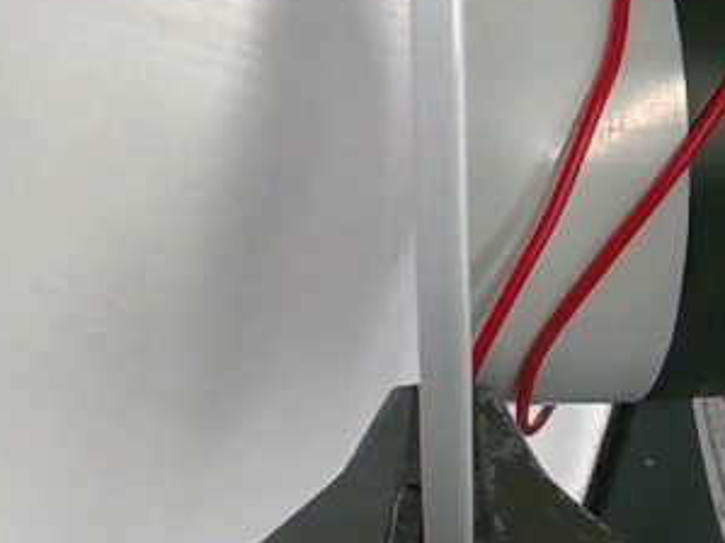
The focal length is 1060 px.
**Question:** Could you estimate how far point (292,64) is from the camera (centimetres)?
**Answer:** 32.0

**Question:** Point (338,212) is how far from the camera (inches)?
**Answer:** 12.9

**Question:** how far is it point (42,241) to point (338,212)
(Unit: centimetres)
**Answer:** 8.7

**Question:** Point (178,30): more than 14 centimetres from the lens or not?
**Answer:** yes

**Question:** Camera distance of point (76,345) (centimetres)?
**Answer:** 32.5

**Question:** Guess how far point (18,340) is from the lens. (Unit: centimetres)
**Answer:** 32.3

